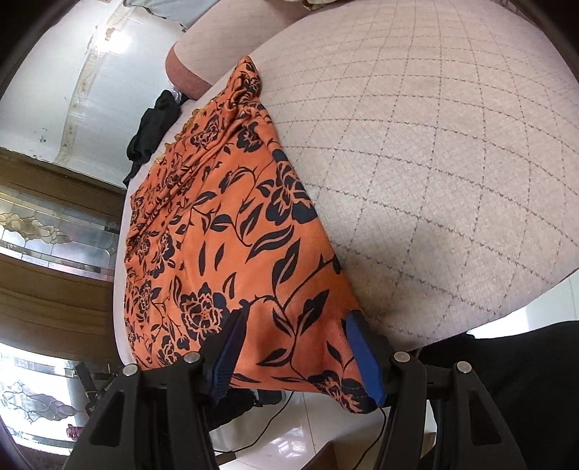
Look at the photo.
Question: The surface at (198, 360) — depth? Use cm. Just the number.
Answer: 7.3

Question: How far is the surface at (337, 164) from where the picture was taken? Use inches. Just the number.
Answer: 5.8

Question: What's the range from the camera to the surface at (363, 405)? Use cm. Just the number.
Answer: 11.3

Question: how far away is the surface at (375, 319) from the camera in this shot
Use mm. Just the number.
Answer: 121

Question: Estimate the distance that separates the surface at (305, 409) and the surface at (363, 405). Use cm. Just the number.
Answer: 56.6

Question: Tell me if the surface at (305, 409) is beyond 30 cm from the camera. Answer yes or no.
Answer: Yes

